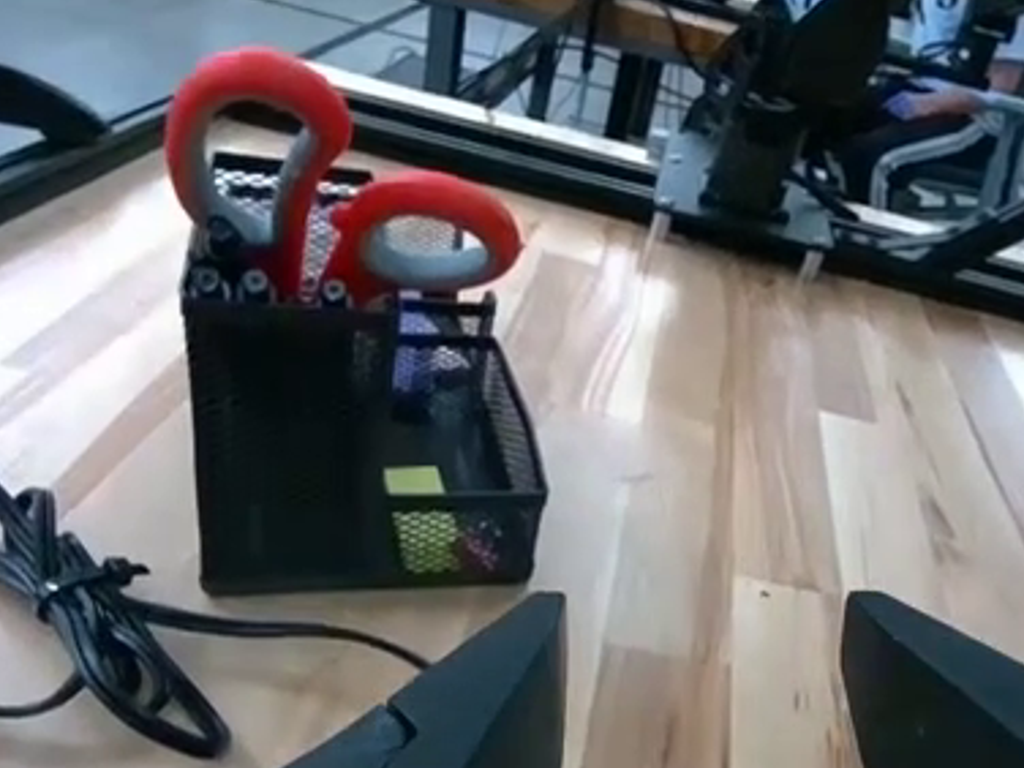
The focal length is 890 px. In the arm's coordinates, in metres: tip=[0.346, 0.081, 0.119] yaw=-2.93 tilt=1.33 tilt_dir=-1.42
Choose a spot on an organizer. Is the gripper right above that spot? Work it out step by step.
Organizer: pixel (366, 461)
Going straight down, the gripper lands: below the picture
Error right in the picture: about -0.073 m
Error up in the picture: about 0.136 m
Picture right, in the arm's axes = (cos(yaw), sin(yaw)) = (cos(-2.93), sin(-2.93)) = (-0.978, -0.210)
Picture up, in the arm's axes = (-sin(yaw), cos(yaw)) = (0.210, -0.978)
Move = error right * picture right + error up * picture up = -0.073 * (-0.978, -0.210) + 0.136 * (0.210, -0.978) = (0.100, -0.118) m
Goal = tip + move = (0.346, 0.081) + (0.100, -0.118) = (0.446, -0.037) m
Distance to move = sqrt(0.100^2 + (-0.118)^2) = 0.155 m
Lined up (within 0.02 m)? 0.155 >= 0.02, so no
